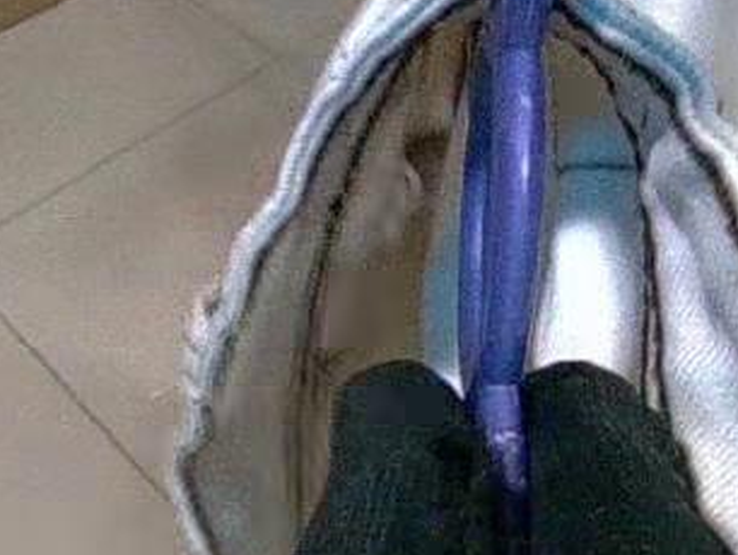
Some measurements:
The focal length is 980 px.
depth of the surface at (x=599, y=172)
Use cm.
Approx. 11.6 centimetres
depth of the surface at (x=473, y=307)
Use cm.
Approx. 10.2 centimetres
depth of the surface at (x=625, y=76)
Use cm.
Approx. 10.2 centimetres
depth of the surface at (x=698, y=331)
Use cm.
Approx. 9.9 centimetres
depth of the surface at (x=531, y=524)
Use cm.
Approx. 7.3 centimetres
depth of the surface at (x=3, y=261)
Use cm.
Approx. 111.0 centimetres
